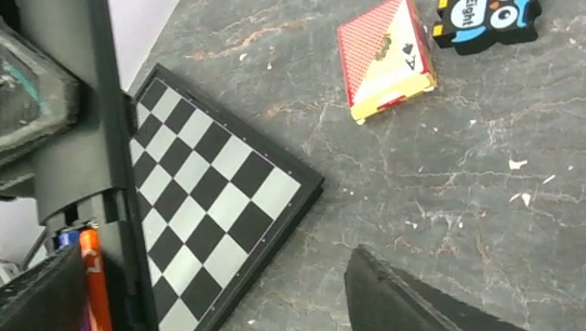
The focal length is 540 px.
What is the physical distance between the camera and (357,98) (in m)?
0.442

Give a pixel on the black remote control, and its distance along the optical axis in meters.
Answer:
[75, 68], 0.157 meters

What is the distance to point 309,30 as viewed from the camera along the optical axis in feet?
1.773

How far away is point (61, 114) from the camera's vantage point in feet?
0.485

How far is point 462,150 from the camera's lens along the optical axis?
0.395m

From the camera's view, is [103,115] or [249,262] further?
[249,262]

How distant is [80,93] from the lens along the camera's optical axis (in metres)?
0.155

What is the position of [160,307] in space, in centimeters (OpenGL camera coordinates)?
(-11.9, -12.8, -46.8)

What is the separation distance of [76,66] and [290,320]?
0.303 meters

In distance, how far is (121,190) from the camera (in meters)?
0.149

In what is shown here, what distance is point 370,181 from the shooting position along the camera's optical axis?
0.427m

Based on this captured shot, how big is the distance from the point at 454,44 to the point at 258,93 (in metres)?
0.198

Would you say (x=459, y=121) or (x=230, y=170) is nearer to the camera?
(x=459, y=121)

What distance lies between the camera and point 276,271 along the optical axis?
0.439 meters

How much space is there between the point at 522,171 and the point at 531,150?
0.016 m

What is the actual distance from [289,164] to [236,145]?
6.9 centimetres

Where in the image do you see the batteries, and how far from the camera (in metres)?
(94, 311), 0.136 metres

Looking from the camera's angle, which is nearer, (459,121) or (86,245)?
(86,245)

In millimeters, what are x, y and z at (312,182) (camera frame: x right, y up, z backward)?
(14, -14, -430)
